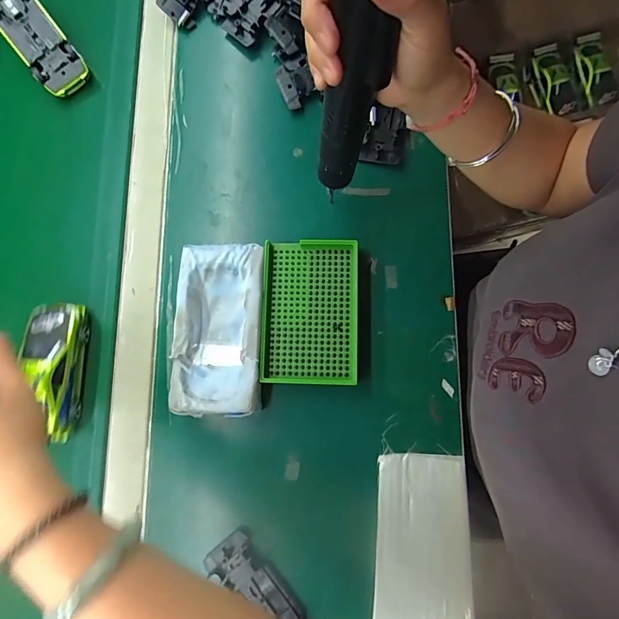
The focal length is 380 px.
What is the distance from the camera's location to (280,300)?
375mm

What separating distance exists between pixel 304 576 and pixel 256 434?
0.136 metres

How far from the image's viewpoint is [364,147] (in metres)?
0.400

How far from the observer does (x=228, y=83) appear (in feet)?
1.415

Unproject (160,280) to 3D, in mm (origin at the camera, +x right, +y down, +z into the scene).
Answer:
(-157, -30, 403)

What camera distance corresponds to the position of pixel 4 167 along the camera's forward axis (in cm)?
49.0

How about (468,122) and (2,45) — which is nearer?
(468,122)

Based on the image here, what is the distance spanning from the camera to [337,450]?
1.340 feet

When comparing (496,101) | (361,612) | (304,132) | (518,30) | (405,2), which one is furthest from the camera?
(518,30)

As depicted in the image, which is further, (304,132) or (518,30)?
(518,30)

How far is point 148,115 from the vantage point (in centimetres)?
43.2

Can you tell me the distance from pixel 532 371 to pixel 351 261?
0.186m

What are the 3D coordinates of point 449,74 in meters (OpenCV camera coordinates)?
(0.089, -0.149, 0.243)

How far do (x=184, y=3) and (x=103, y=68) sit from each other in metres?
0.126

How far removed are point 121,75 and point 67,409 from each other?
0.387m

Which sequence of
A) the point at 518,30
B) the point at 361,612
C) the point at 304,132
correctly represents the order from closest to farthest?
the point at 361,612 → the point at 304,132 → the point at 518,30

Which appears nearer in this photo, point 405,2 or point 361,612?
point 405,2

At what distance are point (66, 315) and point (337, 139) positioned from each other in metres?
0.308

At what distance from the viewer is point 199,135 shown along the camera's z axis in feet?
1.383

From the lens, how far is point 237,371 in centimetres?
35.5

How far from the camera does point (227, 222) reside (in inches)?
15.99

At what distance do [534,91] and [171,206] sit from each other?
0.603 meters

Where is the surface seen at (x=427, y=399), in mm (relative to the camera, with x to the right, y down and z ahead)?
(113, 86, 364)
